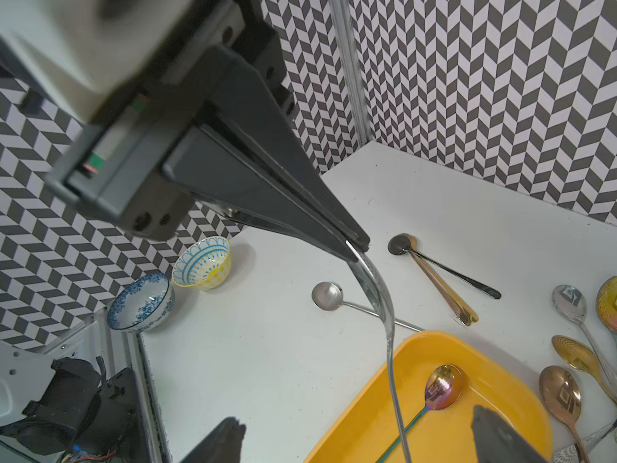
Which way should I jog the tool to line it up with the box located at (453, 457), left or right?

Should be right.

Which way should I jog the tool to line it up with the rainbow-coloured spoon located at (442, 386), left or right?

Should be right.

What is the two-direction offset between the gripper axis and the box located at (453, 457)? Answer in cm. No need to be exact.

Go 12 cm right and 23 cm down.

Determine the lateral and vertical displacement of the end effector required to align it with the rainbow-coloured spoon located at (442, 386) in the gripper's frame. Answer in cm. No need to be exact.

It's 12 cm right and 19 cm down.

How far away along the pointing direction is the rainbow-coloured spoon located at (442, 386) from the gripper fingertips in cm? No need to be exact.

18 cm.

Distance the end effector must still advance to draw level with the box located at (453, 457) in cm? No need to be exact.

13 cm along the approach axis.

